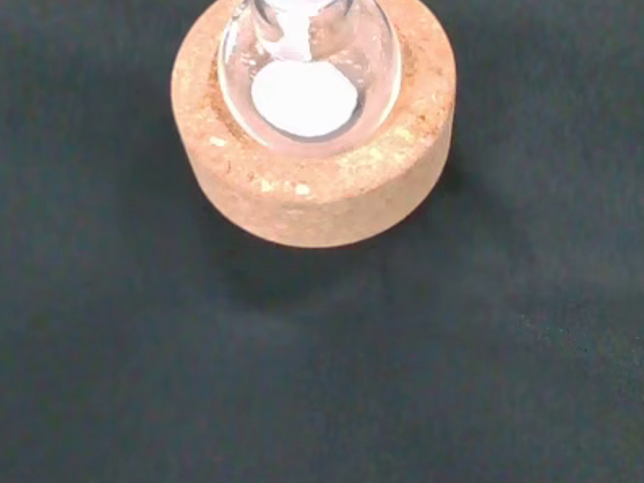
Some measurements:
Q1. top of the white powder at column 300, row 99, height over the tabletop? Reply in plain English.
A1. The top of the white powder at column 300, row 99 is 0.045 meters above the tabletop.

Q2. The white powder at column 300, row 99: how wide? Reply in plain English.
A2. To fit around the white powder at column 300, row 99, the fingers should spread 0.028 meters.

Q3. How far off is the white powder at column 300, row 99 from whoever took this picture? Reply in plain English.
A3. By my estimate, the white powder at column 300, row 99 is 0.262 meters from the camera.

